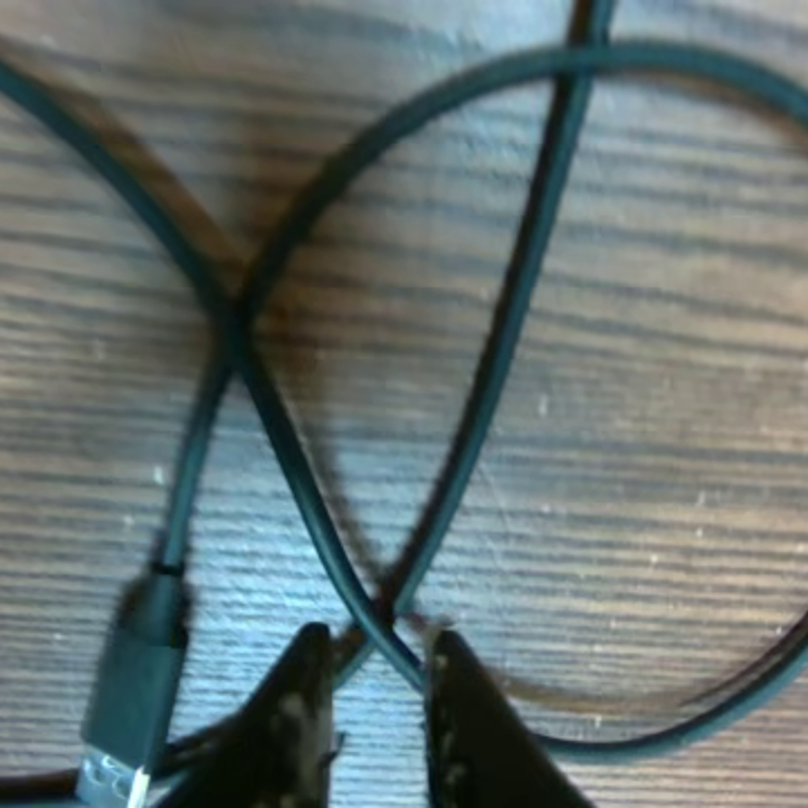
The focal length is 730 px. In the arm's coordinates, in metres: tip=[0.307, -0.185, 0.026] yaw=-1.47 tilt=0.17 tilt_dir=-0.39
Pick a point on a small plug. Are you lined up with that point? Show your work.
Small plug: pixel (144, 654)
Where the gripper would land: (366, 538)
Error right in the image ≈ -0.039 m
Error up in the image ≈ -0.020 m
Image right, in the arm's axes = (cos(yaw), sin(yaw)) = (cos(-1.47), sin(-1.47)) = (0.101, -0.995)
Image up, in the arm's axes = (-sin(yaw), cos(yaw)) = (0.995, 0.101)
Move = error right · image right + error up · image up = -0.039 · (0.101, -0.995) + (-0.020) · (0.995, 0.101) = (-0.024, 0.037) m
Goal = tip + move = (0.307, -0.185) + (-0.024, 0.037) = (0.283, -0.148) m
Distance to move = √((-0.024)² + 0.037²) = 0.044 m
Lined up (within 0.02 m)? 0.044 ≥ 0.02, so no
